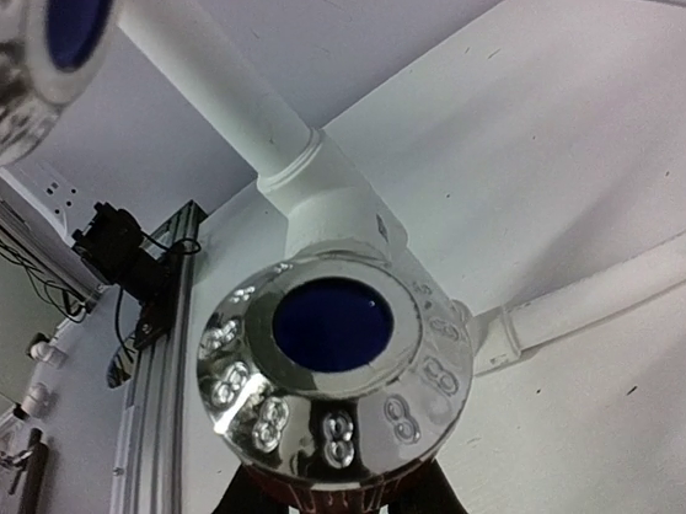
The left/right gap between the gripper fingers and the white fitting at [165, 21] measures 56 mm to the left.
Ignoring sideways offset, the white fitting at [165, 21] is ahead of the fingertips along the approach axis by 69 mm.
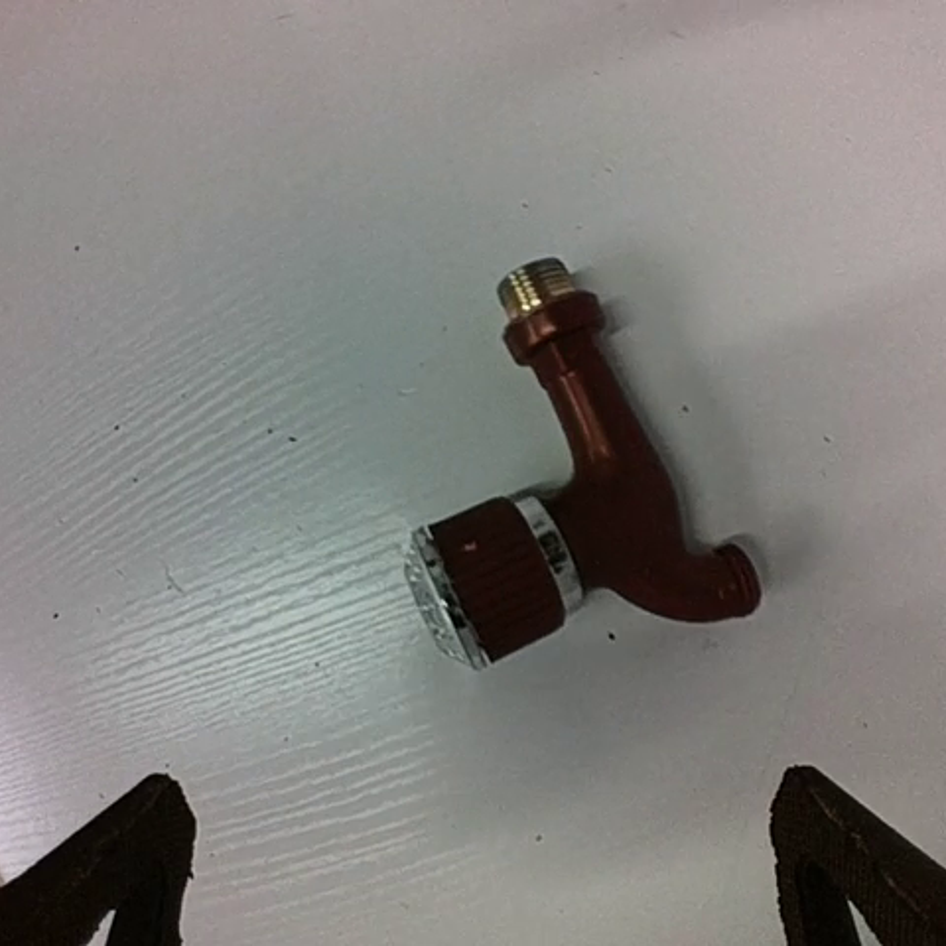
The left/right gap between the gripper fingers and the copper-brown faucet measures 2 mm to the right.
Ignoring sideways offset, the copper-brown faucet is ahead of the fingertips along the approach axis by 67 mm.
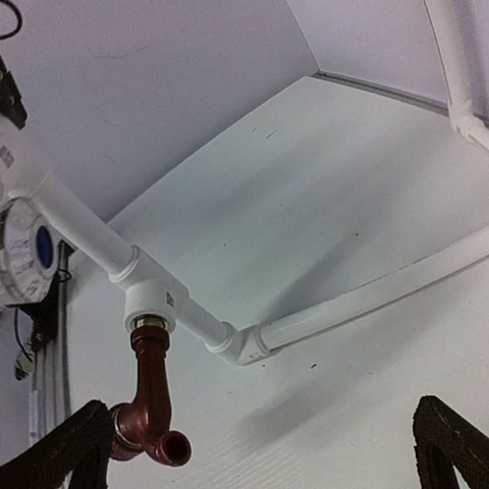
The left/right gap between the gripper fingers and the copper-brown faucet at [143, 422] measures 73 mm to the left.
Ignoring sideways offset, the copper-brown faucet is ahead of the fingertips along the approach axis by 54 mm.
